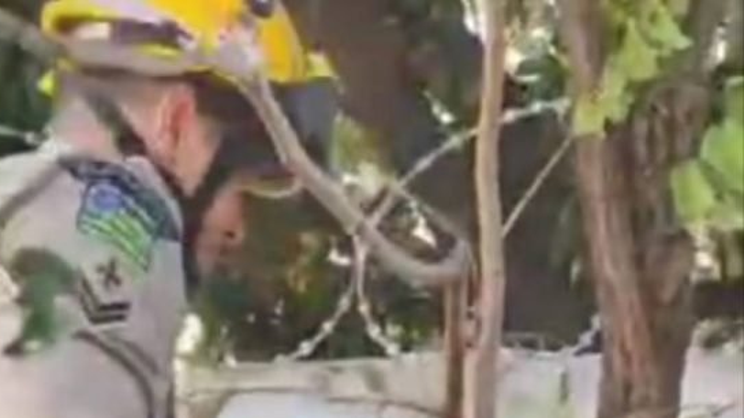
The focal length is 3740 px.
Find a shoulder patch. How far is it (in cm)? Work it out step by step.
Pixel: (122, 211)
Edge pixels: (73, 160), (153, 250)
Span in pixels = sqrt((153 - 73)^2 + (250 - 160)^2) = 120 px
Actual span ≈ 8.9 cm
Distance = focal length * actual span / span in pixels = 3740 * 8.9 / 120 = 277.4 cm
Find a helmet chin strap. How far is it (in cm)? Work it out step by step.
Pixel: (183, 198)
Edge pixels: (85, 92), (199, 282)
Span in pixels = sqrt((199 - 85)^2 + (282 - 92)^2) = 222 px
Actual span ≈ 17.0 cm
Distance = focal length * actual span / span in pixels = 3740 * 17.0 / 222 = 286.4 cm
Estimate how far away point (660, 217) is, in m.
2.736
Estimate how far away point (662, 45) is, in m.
2.538
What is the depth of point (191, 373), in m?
3.095
